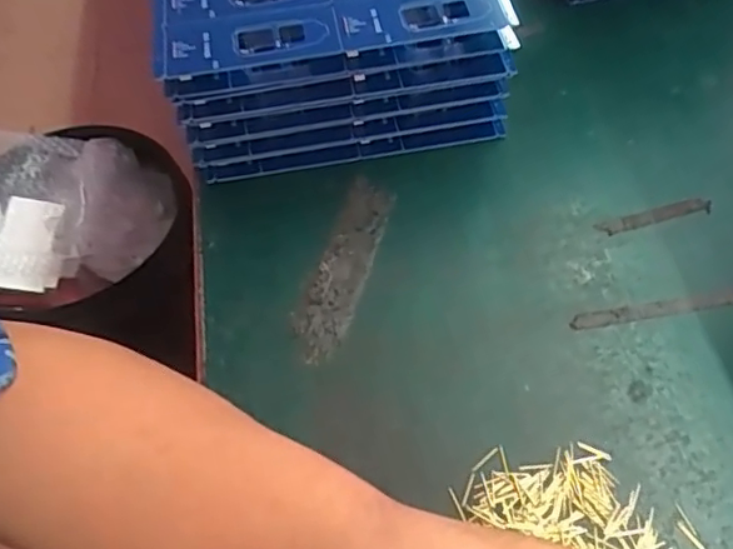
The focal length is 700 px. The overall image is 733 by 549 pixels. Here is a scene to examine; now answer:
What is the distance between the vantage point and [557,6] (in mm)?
518

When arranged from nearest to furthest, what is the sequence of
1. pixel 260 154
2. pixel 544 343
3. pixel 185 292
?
pixel 544 343 < pixel 260 154 < pixel 185 292

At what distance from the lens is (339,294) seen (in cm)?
40.2

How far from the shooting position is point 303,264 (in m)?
0.42

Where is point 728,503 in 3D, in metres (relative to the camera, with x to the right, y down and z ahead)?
(0.168, 0.106, 0.321)

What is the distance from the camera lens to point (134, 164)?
1.08m

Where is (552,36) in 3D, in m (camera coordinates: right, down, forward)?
(0.138, -0.176, 0.502)

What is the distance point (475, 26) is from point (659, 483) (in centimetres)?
25.1

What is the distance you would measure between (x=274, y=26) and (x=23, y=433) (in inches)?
9.24

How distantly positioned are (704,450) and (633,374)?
48mm

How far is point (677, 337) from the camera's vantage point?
0.36 m

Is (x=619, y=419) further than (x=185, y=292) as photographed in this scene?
No

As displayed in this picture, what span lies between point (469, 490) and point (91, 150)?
0.90 m

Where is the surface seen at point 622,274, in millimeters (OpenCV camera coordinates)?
(145, 0, 388)

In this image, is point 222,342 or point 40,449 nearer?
point 40,449

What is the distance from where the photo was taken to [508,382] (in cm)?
36.1

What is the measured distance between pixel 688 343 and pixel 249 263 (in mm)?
251

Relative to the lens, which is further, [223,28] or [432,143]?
[432,143]

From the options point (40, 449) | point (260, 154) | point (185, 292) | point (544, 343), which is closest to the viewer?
point (40, 449)

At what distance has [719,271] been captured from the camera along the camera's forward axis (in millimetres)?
381

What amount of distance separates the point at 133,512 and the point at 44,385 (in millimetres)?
69

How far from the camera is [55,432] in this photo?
316 mm

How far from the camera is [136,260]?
0.95m
